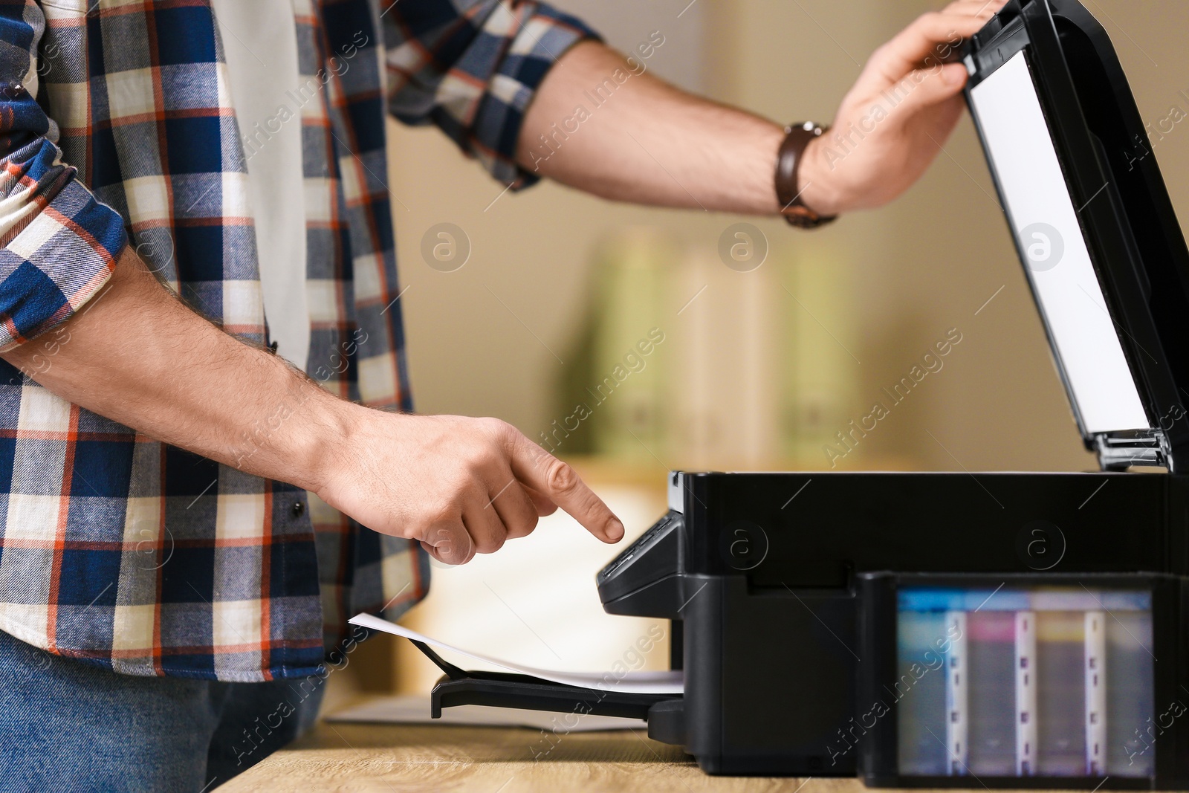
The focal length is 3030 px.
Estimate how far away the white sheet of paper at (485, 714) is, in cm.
194.2
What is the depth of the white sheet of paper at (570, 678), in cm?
180.7
